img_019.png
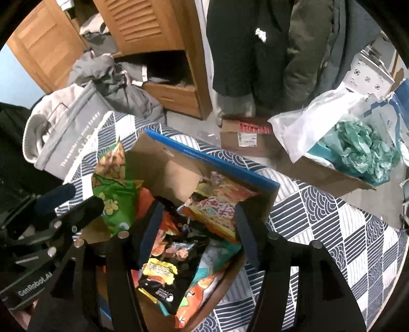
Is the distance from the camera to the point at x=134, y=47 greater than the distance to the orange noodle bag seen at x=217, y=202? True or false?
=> True
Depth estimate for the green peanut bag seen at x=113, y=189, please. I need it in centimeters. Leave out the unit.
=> 17.6
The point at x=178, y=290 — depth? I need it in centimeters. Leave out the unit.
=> 13.0
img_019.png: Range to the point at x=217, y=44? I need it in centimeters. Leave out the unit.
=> 31.2
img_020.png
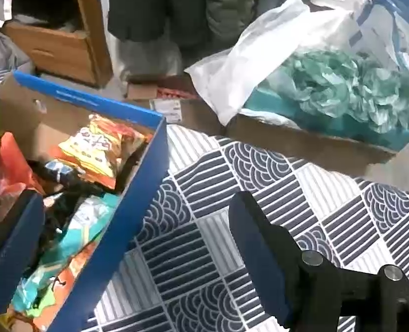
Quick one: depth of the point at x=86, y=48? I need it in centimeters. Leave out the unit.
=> 75.4
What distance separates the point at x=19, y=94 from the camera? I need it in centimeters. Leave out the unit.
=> 34.7
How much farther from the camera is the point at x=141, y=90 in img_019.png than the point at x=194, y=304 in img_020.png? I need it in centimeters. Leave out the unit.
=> 44.9
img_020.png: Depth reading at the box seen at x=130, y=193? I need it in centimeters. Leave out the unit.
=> 26.7
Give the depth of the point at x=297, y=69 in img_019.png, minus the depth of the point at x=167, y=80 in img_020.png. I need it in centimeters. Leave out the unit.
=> -58.7
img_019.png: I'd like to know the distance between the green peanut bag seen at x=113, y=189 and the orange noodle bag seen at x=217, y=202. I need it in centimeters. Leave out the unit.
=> 13.0
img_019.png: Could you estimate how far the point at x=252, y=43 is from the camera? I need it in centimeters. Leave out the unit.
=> 27.7
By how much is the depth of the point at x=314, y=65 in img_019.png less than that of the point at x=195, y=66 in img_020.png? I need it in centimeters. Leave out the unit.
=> 33.0
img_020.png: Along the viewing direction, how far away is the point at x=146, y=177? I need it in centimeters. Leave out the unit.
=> 29.9
